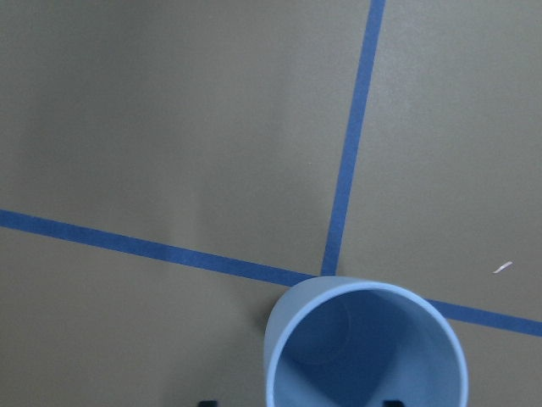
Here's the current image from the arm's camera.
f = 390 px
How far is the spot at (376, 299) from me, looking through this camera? 8.5in
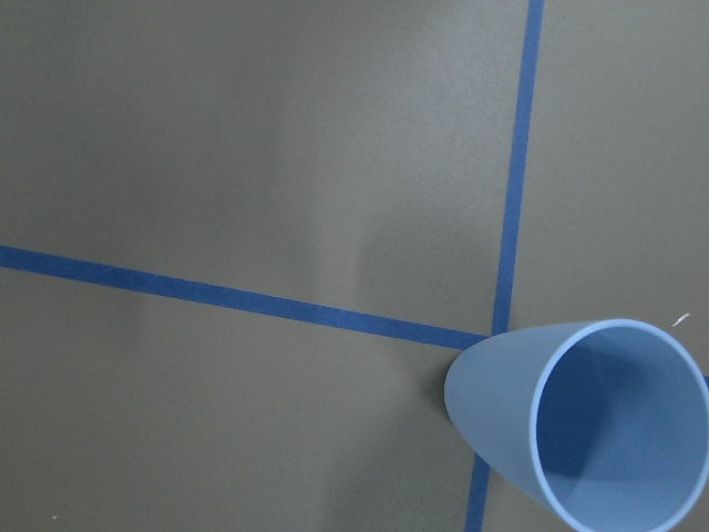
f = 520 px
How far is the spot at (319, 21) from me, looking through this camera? 11.3in
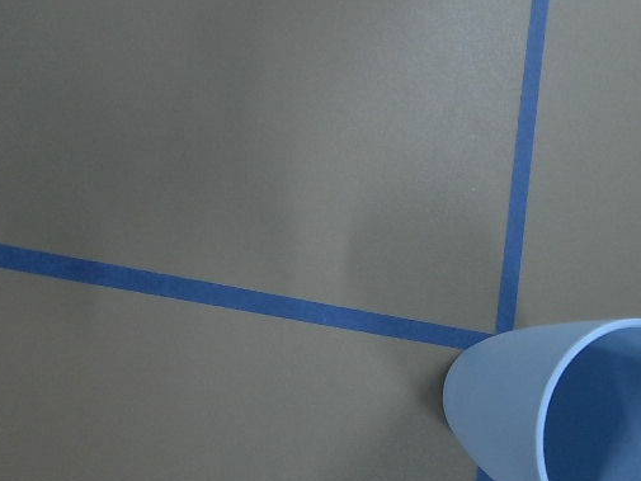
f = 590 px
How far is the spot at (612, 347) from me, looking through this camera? 9.0in
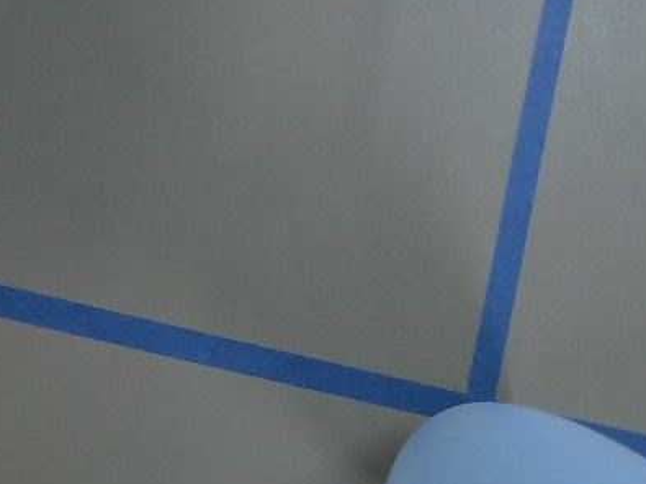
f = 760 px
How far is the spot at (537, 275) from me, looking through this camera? 10.0in
